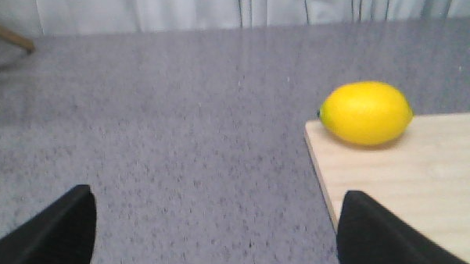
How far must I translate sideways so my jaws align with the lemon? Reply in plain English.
The TCP must translate sideways to align with the lemon, by 5.6 inches to the right.

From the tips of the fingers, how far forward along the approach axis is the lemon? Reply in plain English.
Along where the gripper points, the separation between its tips and the lemon is 9.6 inches.

